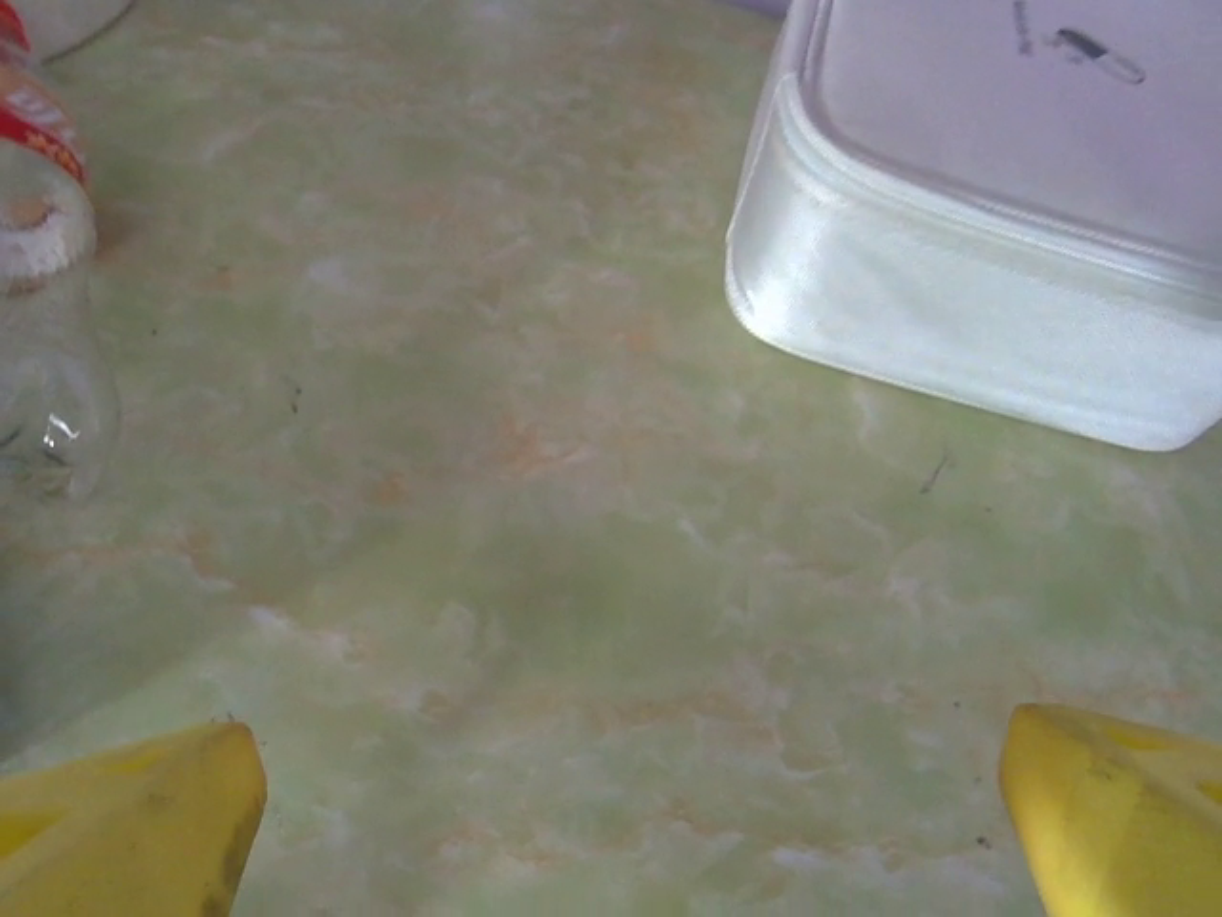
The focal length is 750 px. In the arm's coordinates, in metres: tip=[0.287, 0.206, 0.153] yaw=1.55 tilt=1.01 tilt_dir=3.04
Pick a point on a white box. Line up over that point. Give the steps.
White box: at (978, 220)
Where the gripper would land: (571, 857)
Gap right in the picture ≈ 0.126 m
Gap up in the picture ≈ 0.177 m
Picture right, in the arm's axes = (cos(yaw), sin(yaw)) = (cos(1.55), sin(1.55)) = (0.021, 1.000)
Picture up, in the arm's axes = (-sin(yaw), cos(yaw)) = (-1.000, 0.021)
Move = gap right * picture right + gap up * picture up = 0.126 * (0.021, 1.000) + 0.177 * (-1.000, 0.021) = (-0.174, 0.130) m
Goal = tip + move = (0.287, 0.206) + (-0.174, 0.130) = (0.113, 0.336) m
Distance to move = sqrt((-0.174)^2 + 0.130^2) = 0.217 m
Lined up to begin with (within 0.02 m)? 0.217 >= 0.02, so no
